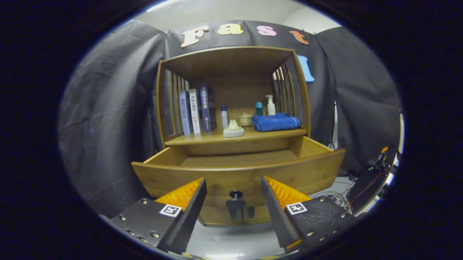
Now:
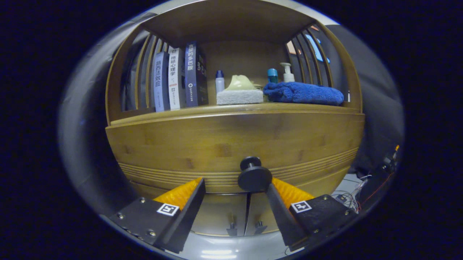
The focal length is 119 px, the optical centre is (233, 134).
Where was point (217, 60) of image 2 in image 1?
[221, 94]
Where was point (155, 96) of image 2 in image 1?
[183, 124]
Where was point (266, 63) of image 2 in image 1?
[256, 94]
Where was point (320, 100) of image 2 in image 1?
[278, 128]
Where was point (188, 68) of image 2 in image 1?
[204, 106]
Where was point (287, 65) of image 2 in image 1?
[269, 97]
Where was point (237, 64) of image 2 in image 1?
[235, 96]
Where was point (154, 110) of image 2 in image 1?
[183, 134]
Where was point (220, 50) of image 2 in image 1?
[222, 85]
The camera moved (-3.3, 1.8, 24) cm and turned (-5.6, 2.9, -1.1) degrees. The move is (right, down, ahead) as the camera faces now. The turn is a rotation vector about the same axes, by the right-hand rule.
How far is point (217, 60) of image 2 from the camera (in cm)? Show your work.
In image 1: (221, 94)
Lens distortion: too large to triangulate
Estimated depth ≈ 41.4 cm
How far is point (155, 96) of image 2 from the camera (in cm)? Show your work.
In image 1: (183, 124)
Lens distortion: too large to triangulate
Estimated depth ≈ 28.9 cm
